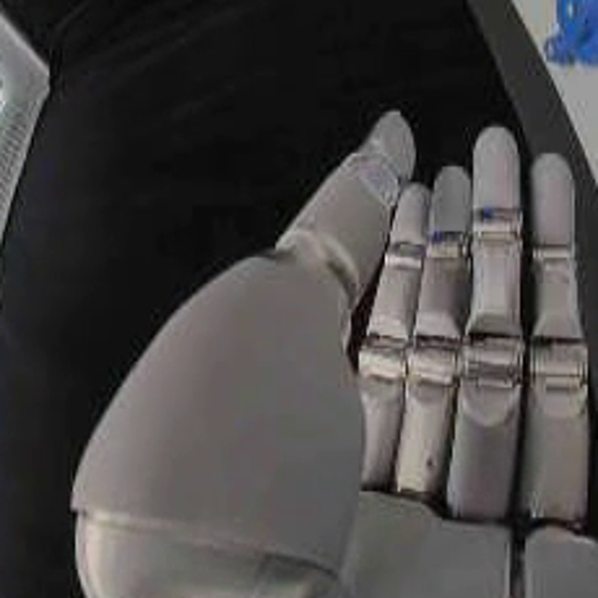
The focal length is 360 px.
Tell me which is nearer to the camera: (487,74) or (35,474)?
(487,74)

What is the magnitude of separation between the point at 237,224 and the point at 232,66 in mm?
421

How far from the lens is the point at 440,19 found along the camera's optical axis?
67.1 cm

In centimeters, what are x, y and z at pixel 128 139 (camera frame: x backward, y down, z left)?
(-94.6, -38.1, 51.8)

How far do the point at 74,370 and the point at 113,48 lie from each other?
3.570ft

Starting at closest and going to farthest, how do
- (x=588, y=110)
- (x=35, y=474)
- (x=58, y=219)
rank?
(x=588, y=110) → (x=35, y=474) → (x=58, y=219)

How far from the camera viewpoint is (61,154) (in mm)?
1105

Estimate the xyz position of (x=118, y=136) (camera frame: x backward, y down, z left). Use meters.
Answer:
(-0.973, -0.402, 0.572)

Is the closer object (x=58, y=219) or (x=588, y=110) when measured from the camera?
(x=588, y=110)

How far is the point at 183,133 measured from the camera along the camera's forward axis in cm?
85.1

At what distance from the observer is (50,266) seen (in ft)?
3.05

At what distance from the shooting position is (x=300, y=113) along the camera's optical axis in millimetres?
728

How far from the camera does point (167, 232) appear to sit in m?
0.77

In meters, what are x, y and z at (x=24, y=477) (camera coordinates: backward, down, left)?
(-0.762, 0.401, 0.766)

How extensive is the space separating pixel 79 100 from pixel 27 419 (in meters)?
1.00

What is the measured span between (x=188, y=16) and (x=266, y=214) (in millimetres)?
817

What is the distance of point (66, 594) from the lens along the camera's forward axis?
63.6 centimetres

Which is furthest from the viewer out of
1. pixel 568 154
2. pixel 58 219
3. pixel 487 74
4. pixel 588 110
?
pixel 58 219

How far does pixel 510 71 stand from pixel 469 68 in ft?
1.29

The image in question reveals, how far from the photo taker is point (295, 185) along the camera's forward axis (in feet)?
2.23

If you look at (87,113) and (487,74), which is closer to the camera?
(487,74)

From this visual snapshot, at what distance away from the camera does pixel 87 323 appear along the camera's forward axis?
31.48 inches

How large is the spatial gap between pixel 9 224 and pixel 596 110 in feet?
5.58
